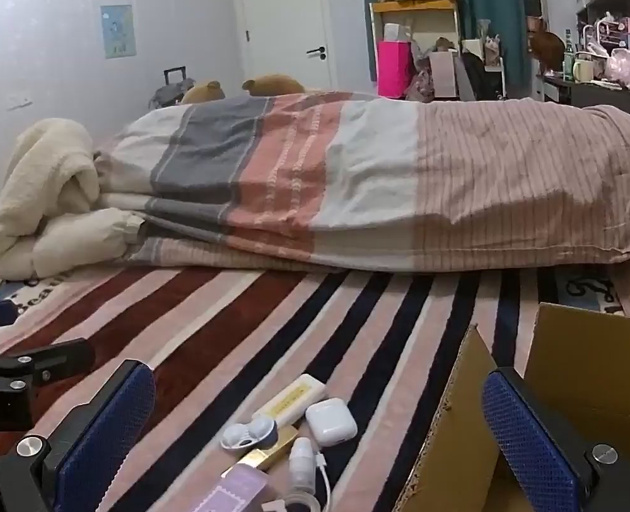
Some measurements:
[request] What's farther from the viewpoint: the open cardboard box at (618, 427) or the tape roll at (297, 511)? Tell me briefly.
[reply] The tape roll, I'd say.
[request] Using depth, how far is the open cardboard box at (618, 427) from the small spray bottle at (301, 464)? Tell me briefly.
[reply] 0.262 m
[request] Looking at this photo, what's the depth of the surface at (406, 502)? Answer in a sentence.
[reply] I'd say 0.131 m.
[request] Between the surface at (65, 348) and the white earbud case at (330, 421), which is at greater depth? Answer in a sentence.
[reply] I think the white earbud case at (330, 421).
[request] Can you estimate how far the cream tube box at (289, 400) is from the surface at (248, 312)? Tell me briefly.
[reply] ~0.201 m
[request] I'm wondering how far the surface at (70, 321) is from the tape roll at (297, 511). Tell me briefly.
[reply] About 0.488 m apart.
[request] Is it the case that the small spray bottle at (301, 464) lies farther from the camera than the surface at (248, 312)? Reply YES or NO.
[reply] NO
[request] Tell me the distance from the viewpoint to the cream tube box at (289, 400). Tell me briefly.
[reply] Close to 0.382 m.
